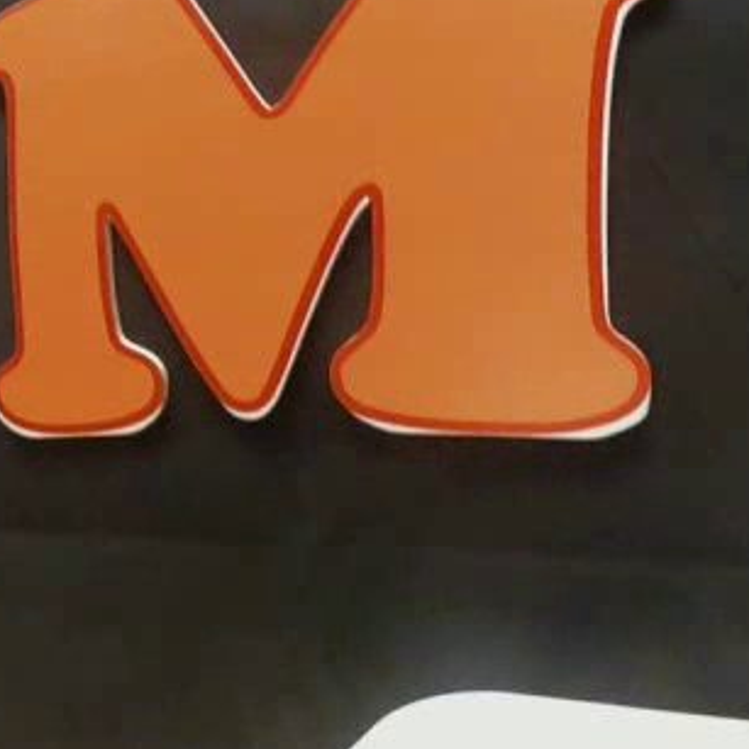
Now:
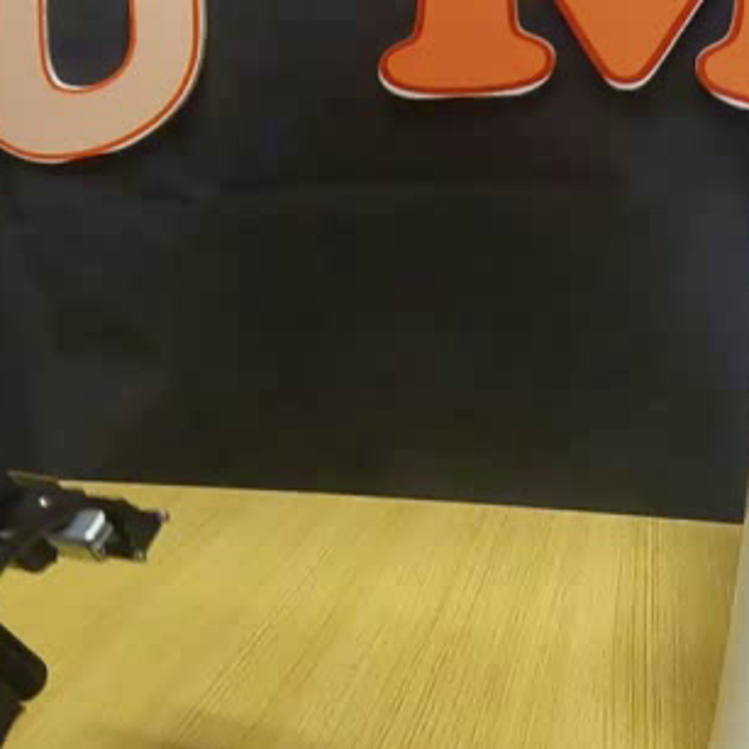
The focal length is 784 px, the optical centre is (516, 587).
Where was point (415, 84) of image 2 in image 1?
[30, 419]
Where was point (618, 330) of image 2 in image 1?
[298, 694]
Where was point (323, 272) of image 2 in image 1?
[0, 616]
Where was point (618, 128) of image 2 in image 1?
[261, 468]
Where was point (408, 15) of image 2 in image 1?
[12, 321]
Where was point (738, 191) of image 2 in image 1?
[406, 534]
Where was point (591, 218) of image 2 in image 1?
[242, 573]
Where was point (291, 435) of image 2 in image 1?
out of view
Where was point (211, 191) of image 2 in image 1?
out of view
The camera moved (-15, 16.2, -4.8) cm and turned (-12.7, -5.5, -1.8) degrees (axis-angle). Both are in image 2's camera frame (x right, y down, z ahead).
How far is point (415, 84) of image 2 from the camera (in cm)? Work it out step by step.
Match in image 1: (30, 419)
Lens distortion: too large to triangulate
Depth by eye: about 38.0 cm
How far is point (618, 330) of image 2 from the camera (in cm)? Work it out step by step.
Match in image 1: (298, 694)
Lens distortion: too large to triangulate
Depth by eye: about 49.1 cm
